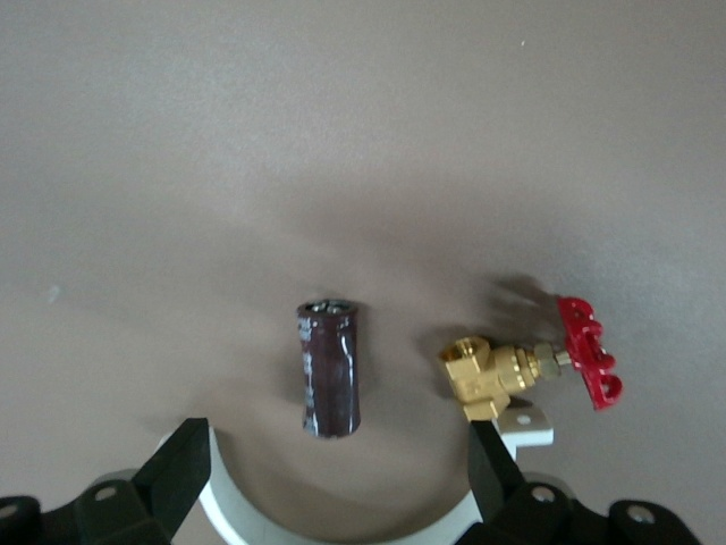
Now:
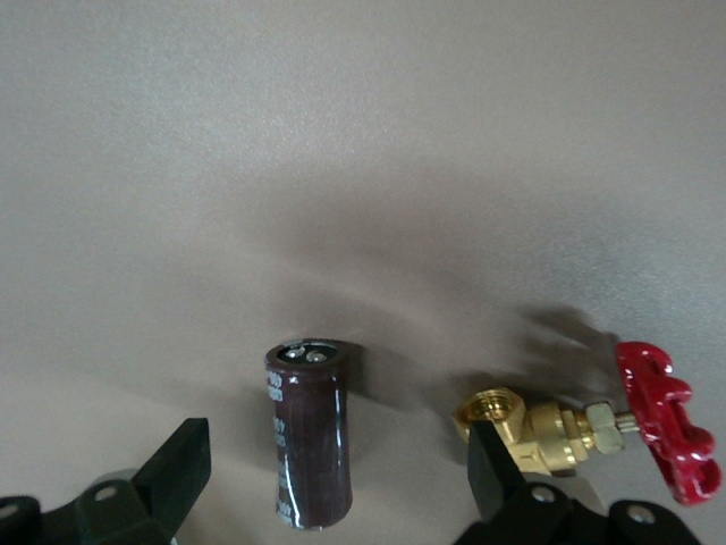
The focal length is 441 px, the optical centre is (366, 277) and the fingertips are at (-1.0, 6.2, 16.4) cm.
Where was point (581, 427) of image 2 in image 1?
[530, 361]
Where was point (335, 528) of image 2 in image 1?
[347, 441]
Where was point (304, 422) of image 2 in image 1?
[326, 356]
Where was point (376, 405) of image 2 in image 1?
[378, 350]
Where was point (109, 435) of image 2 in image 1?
[172, 377]
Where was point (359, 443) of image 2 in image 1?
[365, 380]
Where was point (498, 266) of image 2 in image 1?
[471, 244]
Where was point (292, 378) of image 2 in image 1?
[317, 323]
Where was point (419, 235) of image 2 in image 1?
[411, 220]
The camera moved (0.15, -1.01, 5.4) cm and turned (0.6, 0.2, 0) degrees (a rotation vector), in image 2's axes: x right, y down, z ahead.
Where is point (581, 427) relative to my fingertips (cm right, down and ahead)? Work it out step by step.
In image 1: (530, 361)
Lens distortion: small
With the camera's turn undone = (530, 361) rotated by (-0.6, -0.2, 0) degrees = (529, 366)
Disparity in y = 366 - 427 = -61 px
Pixels from centre = 366 - 277 = 89 px
Depth = (focal length × move down - pixels from centre × move ahead) / disparity = (441 × (-1.01) - 89 × 5.4) / (-61) = (-445.41 - 480.6) / (-61) = -926.01 / (-61) = 15.2 cm
Right of the camera = (x - centre x) × depth / focal length = (581 - 366) × 15.2 / 441 = 7.4 cm
Down from the camera = (y - centre y) × depth / focal length = (427 - 277) × 15.2 / 441 = 5.2 cm
From the fingertips = (right, down, depth) - fingertips = (7.4, 5.2, 15.2) - (-1.0, 6.2, 16.4) = (8.4, -1.0, -1.2) cm
Would the fingertips close on that exact spot? no
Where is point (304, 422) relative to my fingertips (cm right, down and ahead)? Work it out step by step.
In image 1: (326, 356)
Lens distortion: small
With the camera's turn undone = (326, 356) rotated by (-0.6, -0.2, 0) degrees = (324, 361)
Disparity in y = 361 - 422 = -61 px
Pixels from centre = 361 - 277 = 84 px
Depth = (focal length × move down - pixels from centre × move ahead) / disparity = (441 × (-1.01) - 84 × 5.4) / (-61) = (-445.41 - 453.6) / (-61) = -899.01 / (-61) = 14.7 cm
Right of the camera = (x - centre x) × depth / focal length = (304 - 366) × 14.7 / 441 = -2.1 cm
Down from the camera = (y - centre y) × depth / focal length = (422 - 277) × 14.7 / 441 = 4.8 cm
From the fingertips = (right, down, depth) - fingertips = (-2.1, 4.8, 14.7) - (-1.0, 6.2, 16.4) = (-1.1, -1.4, -1.7) cm
Would the fingertips close on that exact spot? maybe
